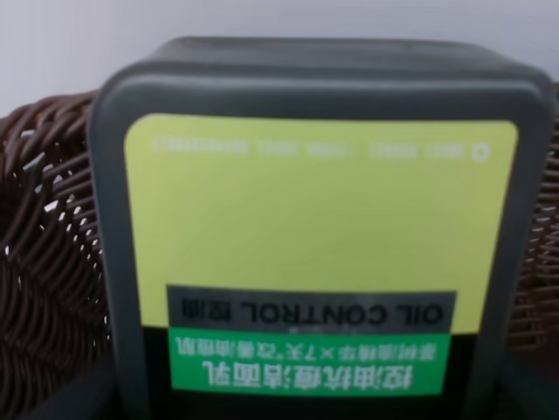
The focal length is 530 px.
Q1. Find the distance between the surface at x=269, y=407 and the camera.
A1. About 8.9 cm.

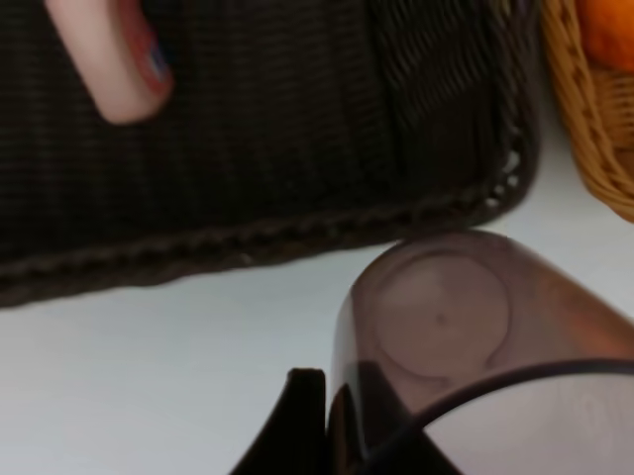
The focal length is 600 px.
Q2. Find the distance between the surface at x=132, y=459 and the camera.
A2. About 31.7 cm.

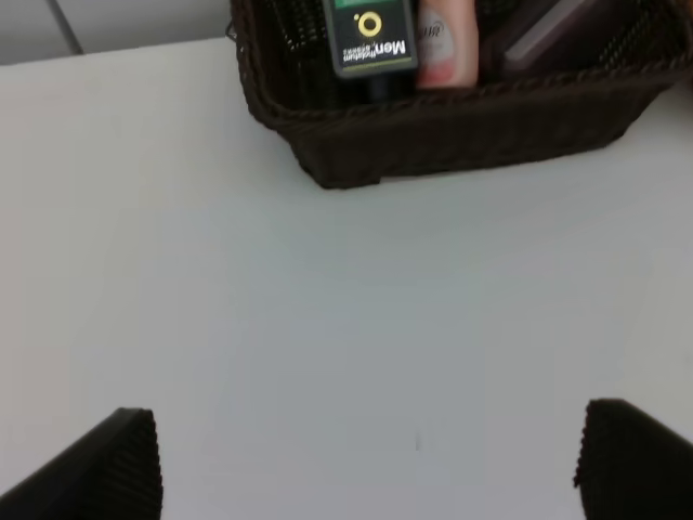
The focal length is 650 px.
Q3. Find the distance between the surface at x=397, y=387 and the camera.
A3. About 41.6 cm.

